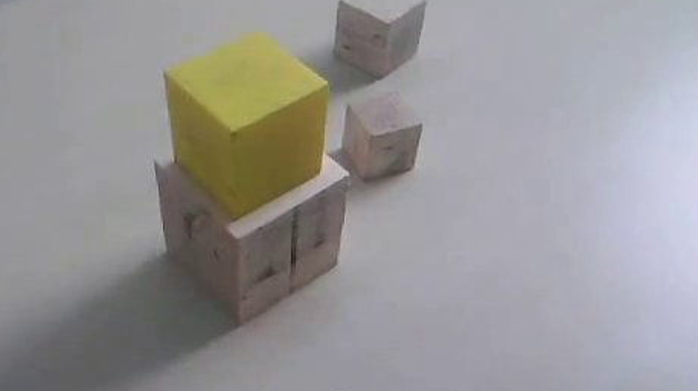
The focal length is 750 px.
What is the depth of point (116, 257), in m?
0.482
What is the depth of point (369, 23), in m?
0.577
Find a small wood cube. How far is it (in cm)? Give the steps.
Location: (381, 133)
Edges: (344, 145), (421, 126)
Apparent size = √((421 − 344)² + (145 − 126)²) = 79 px
Actual size ≈ 5.6 cm
Depth = focal length × actual size ÷ apparent size = 750 × 5.6 ÷ 79 = 53.2 cm
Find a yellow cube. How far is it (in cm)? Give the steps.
Location: (249, 104)
Edges: (215, 50), (285, 190)
Apparent size = √((285 − 215)² + (190 − 50)²) = 157 px
Actual size ≈ 8.0 cm
Depth = focal length × actual size ÷ apparent size = 750 × 8.0 ÷ 157 = 38.2 cm
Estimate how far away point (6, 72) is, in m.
0.606
